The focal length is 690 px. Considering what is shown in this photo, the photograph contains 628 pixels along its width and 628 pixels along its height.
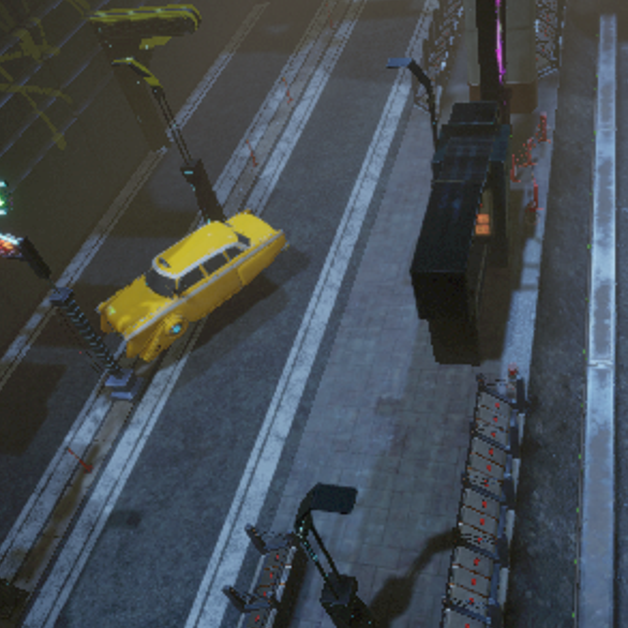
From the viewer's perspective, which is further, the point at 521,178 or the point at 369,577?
the point at 521,178

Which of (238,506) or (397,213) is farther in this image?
(397,213)

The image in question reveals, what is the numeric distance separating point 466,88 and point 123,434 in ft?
55.3

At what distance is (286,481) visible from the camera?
15270mm

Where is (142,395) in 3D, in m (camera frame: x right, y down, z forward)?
(-4.31, 2.15, 18.16)

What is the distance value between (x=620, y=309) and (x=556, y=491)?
592 cm

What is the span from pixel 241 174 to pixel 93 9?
693 centimetres

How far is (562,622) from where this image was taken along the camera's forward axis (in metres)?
12.6

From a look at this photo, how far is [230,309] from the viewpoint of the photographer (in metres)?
19.6

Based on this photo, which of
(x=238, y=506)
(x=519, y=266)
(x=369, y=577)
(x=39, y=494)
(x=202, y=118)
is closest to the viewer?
(x=369, y=577)

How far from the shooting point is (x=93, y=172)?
78.9 feet

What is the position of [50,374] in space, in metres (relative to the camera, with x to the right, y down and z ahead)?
(-7.06, 1.69, 19.50)

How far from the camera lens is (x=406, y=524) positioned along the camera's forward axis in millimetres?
13838

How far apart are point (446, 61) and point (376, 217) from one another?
817 cm

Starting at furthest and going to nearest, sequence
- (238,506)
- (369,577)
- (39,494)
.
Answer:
1. (39,494)
2. (238,506)
3. (369,577)

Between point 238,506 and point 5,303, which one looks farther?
point 5,303

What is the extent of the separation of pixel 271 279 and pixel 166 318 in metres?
3.56

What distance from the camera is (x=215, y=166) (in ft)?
81.9

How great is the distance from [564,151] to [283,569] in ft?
53.4

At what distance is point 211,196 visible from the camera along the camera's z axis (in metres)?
21.3

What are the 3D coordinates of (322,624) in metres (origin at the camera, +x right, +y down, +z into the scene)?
(0.22, 5.94, 12.87)

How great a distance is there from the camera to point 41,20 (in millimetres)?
21430

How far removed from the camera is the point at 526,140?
2188 cm
